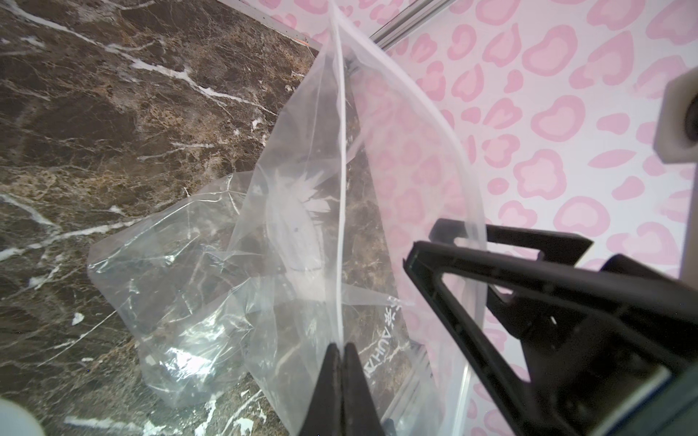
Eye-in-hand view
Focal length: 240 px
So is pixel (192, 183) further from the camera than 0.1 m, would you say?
yes
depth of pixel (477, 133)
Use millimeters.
514 mm, roughly.
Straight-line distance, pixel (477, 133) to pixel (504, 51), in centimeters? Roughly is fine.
Roughly 14 cm.
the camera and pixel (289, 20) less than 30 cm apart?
no
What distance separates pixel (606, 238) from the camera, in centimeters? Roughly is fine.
Looks like 43 cm.
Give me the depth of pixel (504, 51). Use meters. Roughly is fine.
Depth: 0.46 m.
